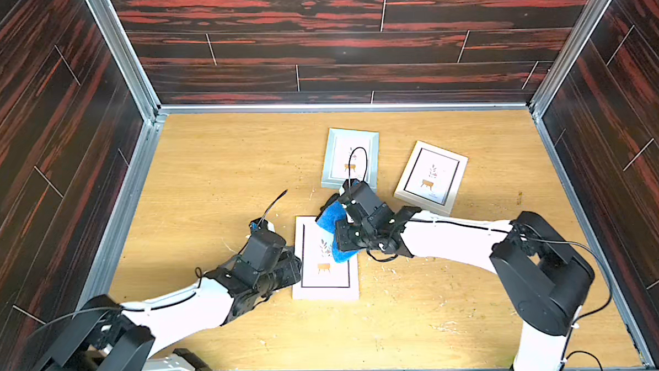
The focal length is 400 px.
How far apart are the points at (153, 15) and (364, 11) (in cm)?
52.8
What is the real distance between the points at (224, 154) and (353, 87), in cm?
42.6
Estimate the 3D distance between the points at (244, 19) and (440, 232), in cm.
71.9
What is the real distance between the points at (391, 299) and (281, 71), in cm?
66.6
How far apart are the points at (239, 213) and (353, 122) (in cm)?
43.0
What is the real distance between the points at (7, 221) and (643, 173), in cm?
123.4
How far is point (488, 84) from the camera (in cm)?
120.3
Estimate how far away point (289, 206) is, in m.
1.017
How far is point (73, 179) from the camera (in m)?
0.895
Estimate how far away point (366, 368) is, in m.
0.785
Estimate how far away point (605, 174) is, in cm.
96.8
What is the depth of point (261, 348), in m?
0.810
